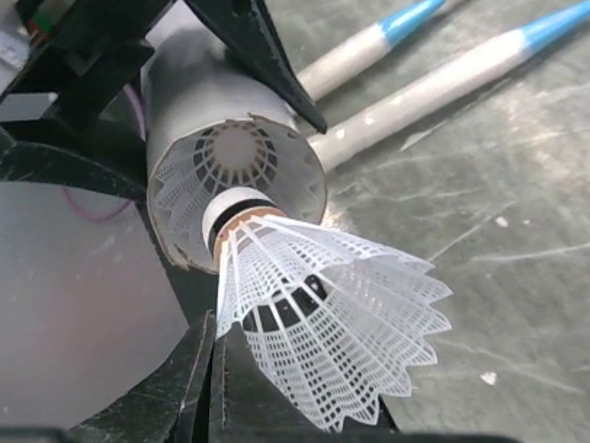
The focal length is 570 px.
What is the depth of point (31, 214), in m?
0.601
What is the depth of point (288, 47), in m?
0.483
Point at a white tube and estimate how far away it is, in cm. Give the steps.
Pixel: (198, 118)
Edge pixels: (148, 161), (278, 97)
Span in pixels = √((278 - 148)² + (161 - 97)²) = 145 px
Real span ≈ 5.5 cm
Depth = focal length · real span / span in pixels = 570 · 5.5 / 145 = 21.6 cm
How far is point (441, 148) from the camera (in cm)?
41.5
